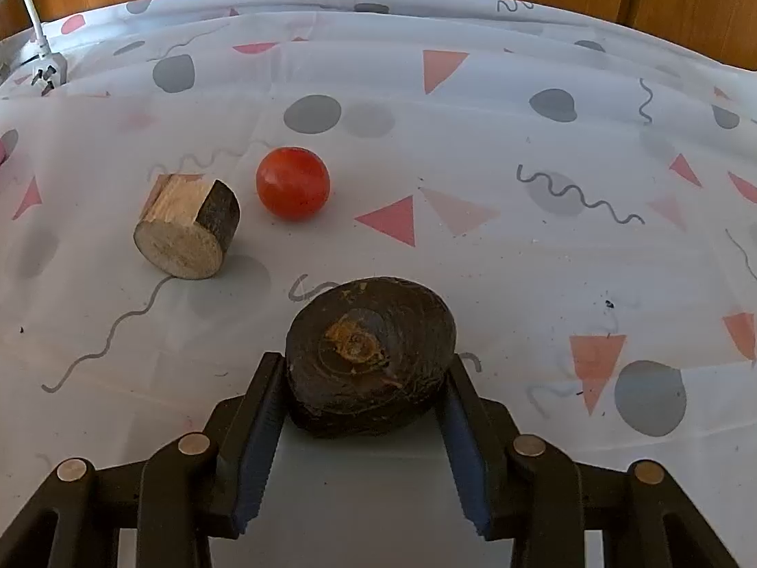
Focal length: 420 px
Looking at the picture, what's the actual width of the red tomato?
A. 4.3 centimeters B. 2.9 centimeters
Answer: B.
Estimate the distance from the camera to the red tomato.
A. 15.7 centimeters B. 9.8 centimeters
Answer: A.
Estimate the real-world distance between the red tomato near [292, 183] and the dark brown fruit near [370, 355].
A. 7.9 centimeters B. 16.8 centimeters C. 11.5 centimeters D. 24.5 centimeters
Answer: A.
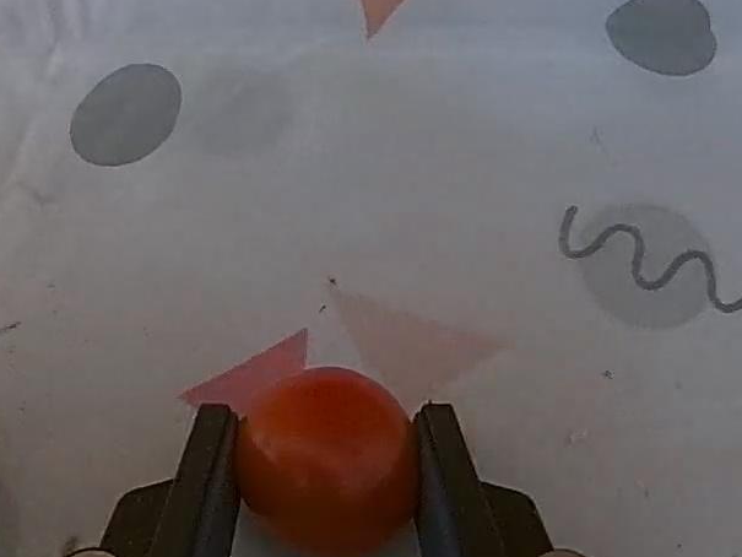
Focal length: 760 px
Looking at the picture, what's the actual width of the round red-orange fruit?
A. 4.8 centimeters B. 2.8 centimeters
Answer: B.
Estimate the distance from the camera to the round red-orange fruit.
A. 15.9 centimeters B. 10.5 centimeters
Answer: B.
